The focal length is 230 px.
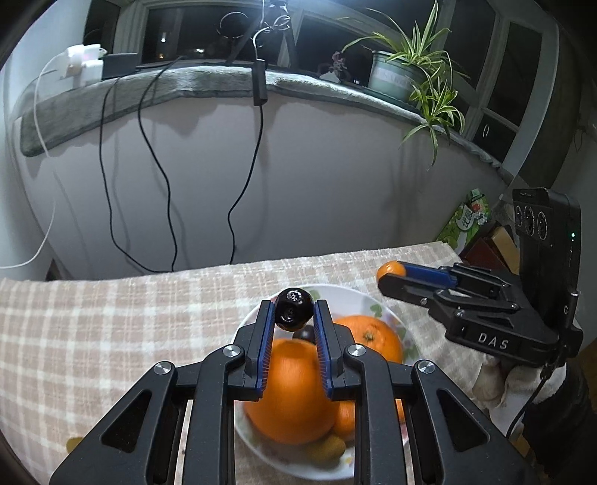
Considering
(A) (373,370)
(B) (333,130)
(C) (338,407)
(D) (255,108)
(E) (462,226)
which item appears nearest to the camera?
(A) (373,370)

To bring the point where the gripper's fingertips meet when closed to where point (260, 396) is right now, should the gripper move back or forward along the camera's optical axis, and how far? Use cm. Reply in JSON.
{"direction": "back", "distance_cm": 6.2}

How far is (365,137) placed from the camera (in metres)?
0.378

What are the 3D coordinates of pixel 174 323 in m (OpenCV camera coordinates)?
(-0.115, 0.072, 0.190)

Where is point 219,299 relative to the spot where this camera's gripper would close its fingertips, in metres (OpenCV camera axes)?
(-0.075, 0.018, 0.091)

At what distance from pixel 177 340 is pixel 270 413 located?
0.393 ft

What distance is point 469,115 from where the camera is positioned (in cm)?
123.3

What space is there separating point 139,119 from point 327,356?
0.316 m

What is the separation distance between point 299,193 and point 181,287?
29.1cm

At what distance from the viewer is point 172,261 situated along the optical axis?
1.470 feet

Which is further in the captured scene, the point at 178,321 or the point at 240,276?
the point at 240,276

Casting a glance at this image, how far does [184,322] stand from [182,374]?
145mm

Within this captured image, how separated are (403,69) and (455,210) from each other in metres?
0.552

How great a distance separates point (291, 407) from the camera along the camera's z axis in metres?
0.105

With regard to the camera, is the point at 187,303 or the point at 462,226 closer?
the point at 187,303

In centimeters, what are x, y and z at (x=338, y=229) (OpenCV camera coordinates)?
(10.8, -4.5, 54.7)

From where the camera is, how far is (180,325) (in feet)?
0.624

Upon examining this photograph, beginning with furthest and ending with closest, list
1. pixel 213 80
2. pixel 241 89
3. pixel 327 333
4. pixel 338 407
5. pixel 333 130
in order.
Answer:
1. pixel 333 130
2. pixel 241 89
3. pixel 213 80
4. pixel 338 407
5. pixel 327 333

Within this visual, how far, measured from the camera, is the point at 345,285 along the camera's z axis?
0.888 feet

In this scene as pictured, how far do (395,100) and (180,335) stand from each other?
0.540m

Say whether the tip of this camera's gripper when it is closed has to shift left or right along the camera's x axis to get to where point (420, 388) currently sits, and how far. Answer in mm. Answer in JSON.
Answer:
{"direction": "right", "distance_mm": 41}

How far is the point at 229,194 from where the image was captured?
38.5 centimetres

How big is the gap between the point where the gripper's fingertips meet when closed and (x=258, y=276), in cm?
12.9

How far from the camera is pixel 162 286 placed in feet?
0.694

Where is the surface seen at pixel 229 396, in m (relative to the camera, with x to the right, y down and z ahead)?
(-0.021, 0.050, 0.063)

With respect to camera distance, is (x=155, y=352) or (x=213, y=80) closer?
(x=155, y=352)

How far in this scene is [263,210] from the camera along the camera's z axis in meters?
0.438
